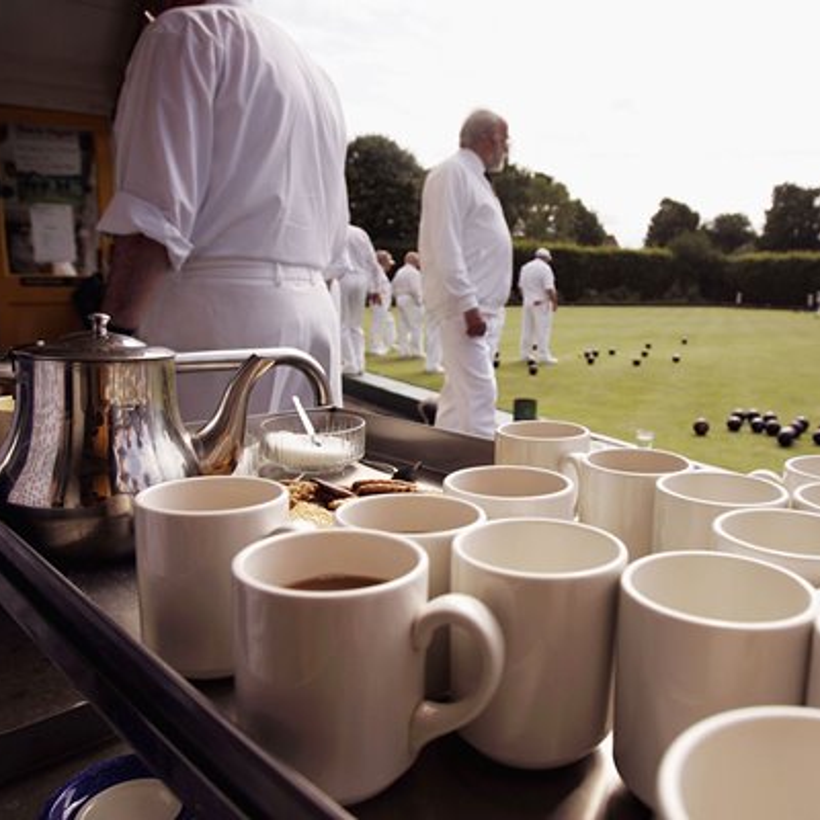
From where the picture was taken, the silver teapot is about 57.1cm away.
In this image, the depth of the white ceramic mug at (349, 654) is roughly 36.9cm.
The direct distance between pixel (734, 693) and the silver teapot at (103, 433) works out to 43.5cm.
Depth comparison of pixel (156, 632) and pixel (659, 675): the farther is pixel (156, 632).
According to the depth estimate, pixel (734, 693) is 35.6cm from the camera.
